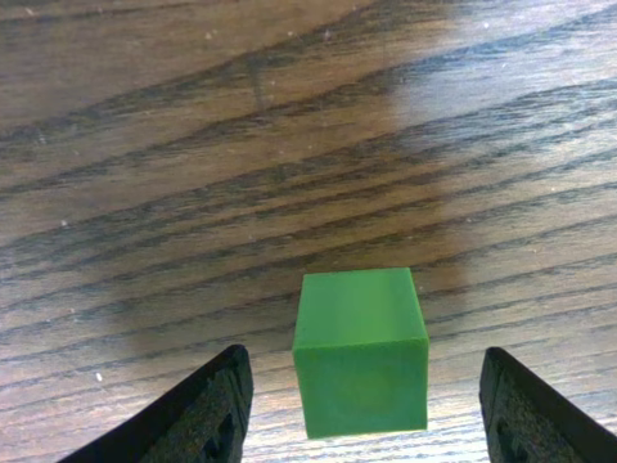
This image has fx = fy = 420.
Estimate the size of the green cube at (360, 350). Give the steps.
Physical span ≈ 3.5 cm
Opposite edges: (355, 270), (367, 433)
Span in pixels = √((367 - 355)² + (433 - 270)²) = 163 px
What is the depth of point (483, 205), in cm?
9.6
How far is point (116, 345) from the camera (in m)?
0.108
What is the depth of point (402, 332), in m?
0.082
